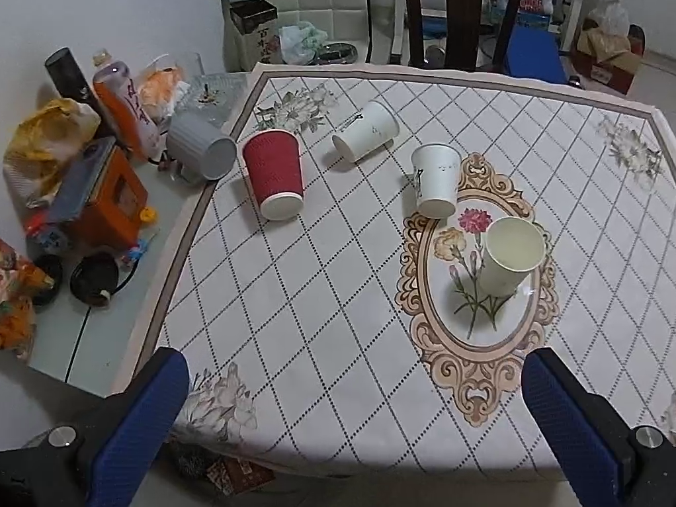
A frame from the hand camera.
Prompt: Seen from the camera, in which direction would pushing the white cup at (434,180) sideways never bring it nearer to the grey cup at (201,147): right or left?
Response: Right

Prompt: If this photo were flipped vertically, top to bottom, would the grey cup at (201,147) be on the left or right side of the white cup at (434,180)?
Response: Left

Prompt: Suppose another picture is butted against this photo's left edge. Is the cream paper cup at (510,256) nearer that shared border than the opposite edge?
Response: No

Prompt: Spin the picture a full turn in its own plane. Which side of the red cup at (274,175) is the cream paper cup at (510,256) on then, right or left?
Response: Right

